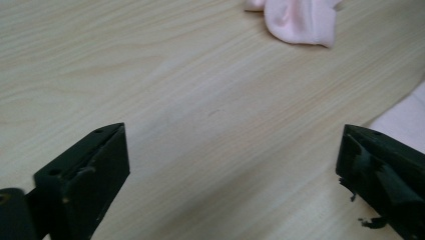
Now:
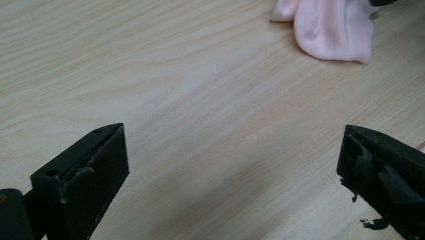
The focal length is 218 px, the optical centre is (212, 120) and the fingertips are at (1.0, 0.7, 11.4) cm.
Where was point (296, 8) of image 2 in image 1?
out of view
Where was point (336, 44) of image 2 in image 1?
[302, 29]
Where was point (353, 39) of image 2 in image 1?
[317, 25]
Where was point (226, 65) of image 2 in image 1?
[203, 47]
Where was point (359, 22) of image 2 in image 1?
[322, 10]
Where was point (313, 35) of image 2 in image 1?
[282, 22]
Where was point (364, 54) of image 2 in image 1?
[327, 38]
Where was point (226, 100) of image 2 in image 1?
[202, 76]
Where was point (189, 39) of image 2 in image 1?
[171, 25]
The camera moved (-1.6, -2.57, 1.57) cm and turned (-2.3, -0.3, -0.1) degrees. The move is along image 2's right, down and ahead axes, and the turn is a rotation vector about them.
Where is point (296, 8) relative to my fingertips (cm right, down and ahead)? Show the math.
Match in image 1: out of view, so can't triangulate
Depth by eye ≈ 15.6 cm
Right of the camera = (x - centre x) · depth / focal length = (296 - 212) · 15.6 / 218 = 6.0 cm
Down from the camera = (y - centre y) · depth / focal length = (8 - 120) · 15.6 / 218 = -8.0 cm
Offset = (right, down, depth) - fingertips = (6.0, -8.0, 15.6) - (1.0, 0.7, 11.4) = (5.0, -8.7, 4.2) cm
Between the fingers? no
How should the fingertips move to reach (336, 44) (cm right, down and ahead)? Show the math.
Match in image 1: (302, 29)
Lens distortion: small
Corrected for the turn = (302, 29) rotated by (2.3, 0.3, 0.1) degrees = (305, 18)
Parallax in x = 305 - 336 = -31 px
Pixels from centre = 305 - 212 = 93 px
Depth = (focal length · move right - pixels from centre · move ahead) / parallax = (218 · (-1.6) - 93 · 1.57) / (-31) = (-348.8 - 146.01) / (-31) = -494.81 / (-31) = 16.0 cm
Right of the camera = (x - centre x) · depth / focal length = (336 - 212) · 16.0 / 218 = 9.1 cm
Down from the camera = (y - centre y) · depth / focal length = (44 - 120) · 16.0 / 218 = -5.6 cm
Offset = (right, down, depth) - fingertips = (9.1, -5.6, 16.0) - (1.0, 0.7, 11.4) = (8.1, -6.3, 4.6) cm
Between the fingers? no
